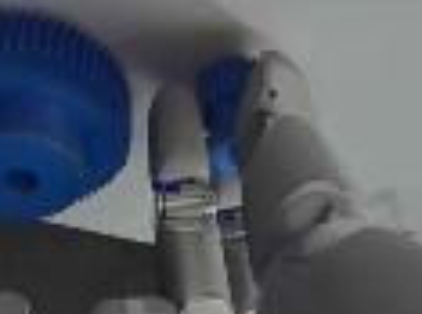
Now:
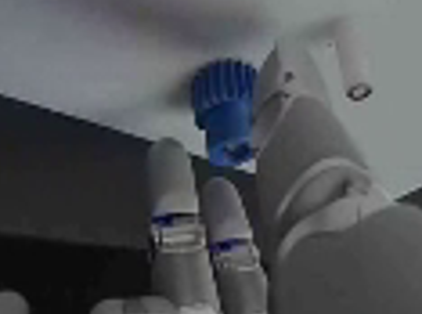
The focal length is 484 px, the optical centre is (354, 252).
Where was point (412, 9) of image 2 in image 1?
out of view
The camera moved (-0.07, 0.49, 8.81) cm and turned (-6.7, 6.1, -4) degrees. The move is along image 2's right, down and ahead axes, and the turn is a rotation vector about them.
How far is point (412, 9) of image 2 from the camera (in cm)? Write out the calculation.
In image 1: out of view, so can't triangulate
Estimated depth ~ 13.5 cm
